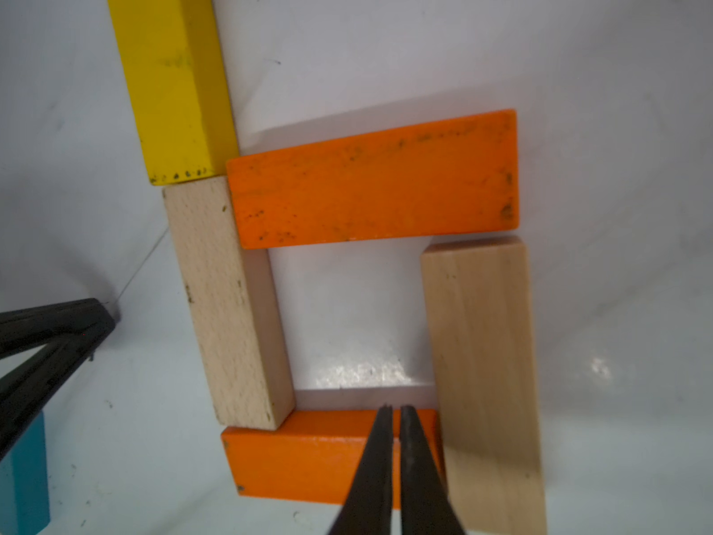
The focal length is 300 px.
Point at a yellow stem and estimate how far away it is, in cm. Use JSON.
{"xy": [174, 89], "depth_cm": 9.8}
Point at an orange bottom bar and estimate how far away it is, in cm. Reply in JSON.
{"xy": [301, 459], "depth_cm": 11.6}
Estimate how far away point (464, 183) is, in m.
0.08
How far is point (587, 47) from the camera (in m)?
0.08
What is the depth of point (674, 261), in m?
0.08
